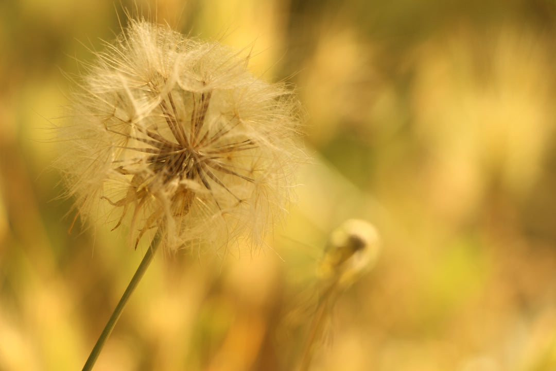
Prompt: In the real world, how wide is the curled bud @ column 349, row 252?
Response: The curled bud @ column 349, row 252: about 1.3 cm.

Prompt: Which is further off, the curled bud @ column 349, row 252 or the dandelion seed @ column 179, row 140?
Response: The curled bud, by depth.

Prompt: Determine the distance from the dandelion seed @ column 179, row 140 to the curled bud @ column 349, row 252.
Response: Close to 5.5 cm.

